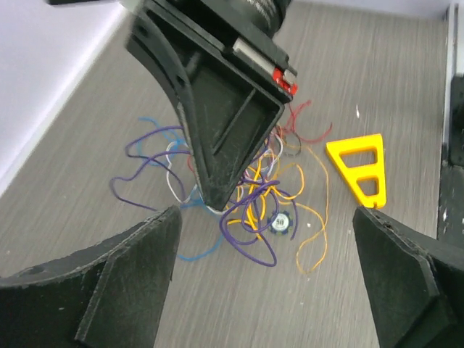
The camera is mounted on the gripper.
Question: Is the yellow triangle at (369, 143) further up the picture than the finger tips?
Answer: Yes

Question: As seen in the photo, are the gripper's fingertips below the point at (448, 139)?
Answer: Yes

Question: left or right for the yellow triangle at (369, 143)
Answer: Right

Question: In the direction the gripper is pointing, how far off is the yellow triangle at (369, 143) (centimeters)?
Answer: 29.7 centimeters

